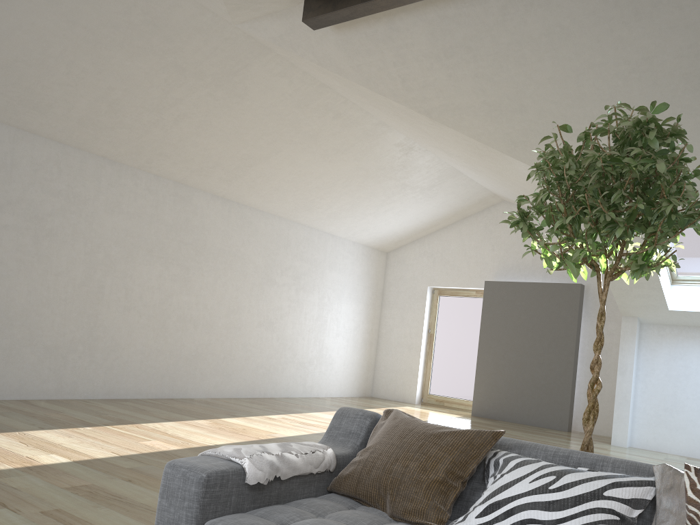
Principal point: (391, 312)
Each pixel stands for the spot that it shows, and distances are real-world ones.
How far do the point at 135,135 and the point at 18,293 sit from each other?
208 cm

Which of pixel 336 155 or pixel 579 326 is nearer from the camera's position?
pixel 336 155

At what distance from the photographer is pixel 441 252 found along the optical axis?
36.1 feet

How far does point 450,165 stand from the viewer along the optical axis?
8814 millimetres

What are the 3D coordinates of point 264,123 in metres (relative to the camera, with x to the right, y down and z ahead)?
(-1.46, -2.17, 6.95)

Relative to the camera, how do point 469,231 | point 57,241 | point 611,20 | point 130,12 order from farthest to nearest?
point 469,231 → point 57,241 → point 130,12 → point 611,20

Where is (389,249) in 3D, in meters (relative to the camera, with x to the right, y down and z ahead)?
(-0.05, -1.21, 11.51)

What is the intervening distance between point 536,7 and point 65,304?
18.4 ft

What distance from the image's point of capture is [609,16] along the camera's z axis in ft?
13.9

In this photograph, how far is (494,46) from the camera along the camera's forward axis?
4.77 meters

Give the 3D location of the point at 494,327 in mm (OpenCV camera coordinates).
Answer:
(1677, 244, 9918)

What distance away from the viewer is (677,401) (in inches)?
307

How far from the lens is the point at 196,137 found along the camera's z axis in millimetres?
6944

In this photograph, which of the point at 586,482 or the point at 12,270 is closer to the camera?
the point at 586,482

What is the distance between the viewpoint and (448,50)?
4952mm

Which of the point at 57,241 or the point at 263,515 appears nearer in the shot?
the point at 263,515

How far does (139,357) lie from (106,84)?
3215 mm

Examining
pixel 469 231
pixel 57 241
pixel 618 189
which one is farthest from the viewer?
pixel 469 231

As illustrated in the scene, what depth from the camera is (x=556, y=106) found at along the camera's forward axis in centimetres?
513

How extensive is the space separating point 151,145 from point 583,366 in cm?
677

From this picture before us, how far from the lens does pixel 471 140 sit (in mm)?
5961

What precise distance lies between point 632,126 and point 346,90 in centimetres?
471

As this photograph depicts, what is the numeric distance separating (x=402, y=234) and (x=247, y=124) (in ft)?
14.7
